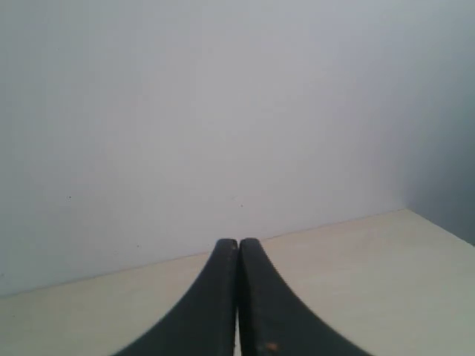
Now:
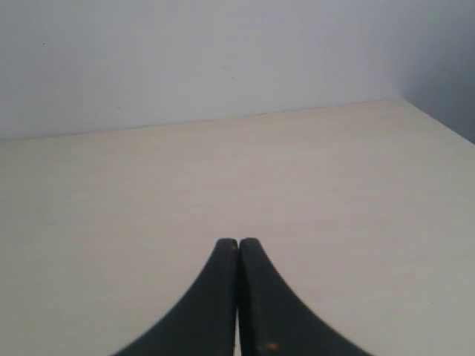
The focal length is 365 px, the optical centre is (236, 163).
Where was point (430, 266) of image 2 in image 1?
out of view
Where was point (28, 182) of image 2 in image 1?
[50, 337]
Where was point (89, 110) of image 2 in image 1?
[109, 253]
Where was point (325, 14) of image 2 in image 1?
[318, 145]
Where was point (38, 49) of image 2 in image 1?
[64, 204]
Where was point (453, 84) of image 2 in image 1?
[453, 191]
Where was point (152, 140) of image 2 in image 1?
[169, 277]
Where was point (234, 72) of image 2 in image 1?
[242, 202]
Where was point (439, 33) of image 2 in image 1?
[426, 149]
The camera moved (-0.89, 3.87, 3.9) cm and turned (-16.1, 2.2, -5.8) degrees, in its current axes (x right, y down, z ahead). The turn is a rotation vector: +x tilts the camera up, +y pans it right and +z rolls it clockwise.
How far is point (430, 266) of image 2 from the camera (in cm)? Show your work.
Same point in image 1: out of view, so can't triangulate
Depth: about 35.7 cm
